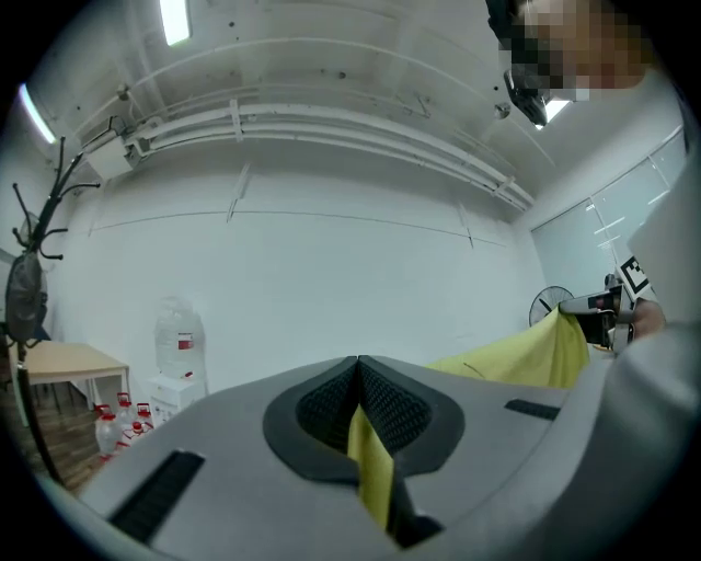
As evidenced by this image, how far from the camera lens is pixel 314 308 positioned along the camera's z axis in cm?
111.1

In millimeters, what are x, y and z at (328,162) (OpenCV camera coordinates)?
(-260, -1221, 1524)

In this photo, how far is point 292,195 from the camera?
1319 millimetres

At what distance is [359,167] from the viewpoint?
63.22 inches

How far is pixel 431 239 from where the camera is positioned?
60.38 inches

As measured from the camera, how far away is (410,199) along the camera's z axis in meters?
1.630

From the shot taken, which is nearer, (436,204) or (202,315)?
(202,315)

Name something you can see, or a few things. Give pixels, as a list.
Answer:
- cloth [526,354]

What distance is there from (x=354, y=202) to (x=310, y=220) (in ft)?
1.490

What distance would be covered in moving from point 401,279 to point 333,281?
556 mm

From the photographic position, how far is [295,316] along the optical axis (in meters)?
1.066

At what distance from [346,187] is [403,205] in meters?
0.602

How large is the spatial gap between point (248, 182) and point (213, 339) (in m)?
1.357

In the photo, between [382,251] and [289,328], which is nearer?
[289,328]

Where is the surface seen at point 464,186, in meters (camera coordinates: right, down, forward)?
(1.717, -1.406, 2.056)

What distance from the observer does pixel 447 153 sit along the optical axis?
129.1cm

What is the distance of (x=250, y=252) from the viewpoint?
1.104 meters

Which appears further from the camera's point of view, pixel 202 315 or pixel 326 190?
pixel 326 190
